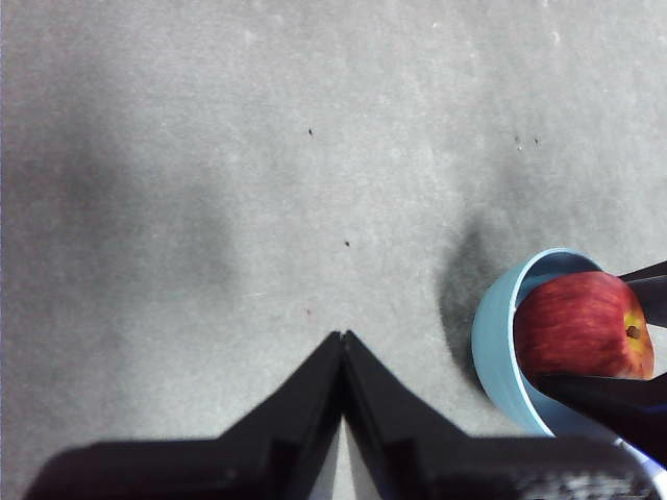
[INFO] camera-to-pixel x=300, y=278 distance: 263 mm.
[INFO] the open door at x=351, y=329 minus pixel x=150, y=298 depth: Not in view.
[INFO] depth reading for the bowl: 264 mm.
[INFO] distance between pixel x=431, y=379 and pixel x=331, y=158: 150 mm.
